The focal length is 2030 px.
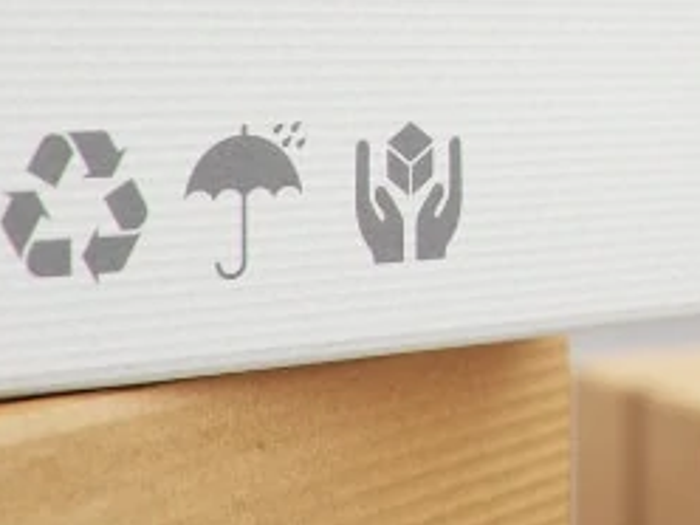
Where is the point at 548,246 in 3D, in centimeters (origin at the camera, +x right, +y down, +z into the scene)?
(12, -1, 123)

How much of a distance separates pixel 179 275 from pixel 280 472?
135 mm

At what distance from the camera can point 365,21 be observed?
114cm

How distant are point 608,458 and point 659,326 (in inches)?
126

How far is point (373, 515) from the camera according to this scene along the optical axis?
1.19m

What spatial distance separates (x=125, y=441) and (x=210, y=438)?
2.2 inches

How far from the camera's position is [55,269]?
1052 millimetres

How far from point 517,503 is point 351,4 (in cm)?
36

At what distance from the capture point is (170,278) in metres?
1.08

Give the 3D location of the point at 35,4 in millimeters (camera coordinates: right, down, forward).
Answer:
(-155, -129, 1031)

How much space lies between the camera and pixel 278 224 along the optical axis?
1.12 meters

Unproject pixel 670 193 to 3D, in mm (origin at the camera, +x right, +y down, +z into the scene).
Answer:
(204, -44, 1283)

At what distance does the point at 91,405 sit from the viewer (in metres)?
1.06

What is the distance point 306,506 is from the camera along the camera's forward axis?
116 cm

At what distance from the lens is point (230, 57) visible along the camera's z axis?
1.09 meters

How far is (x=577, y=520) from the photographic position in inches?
106

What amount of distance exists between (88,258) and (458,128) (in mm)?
241

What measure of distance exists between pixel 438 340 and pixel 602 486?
60.2 inches
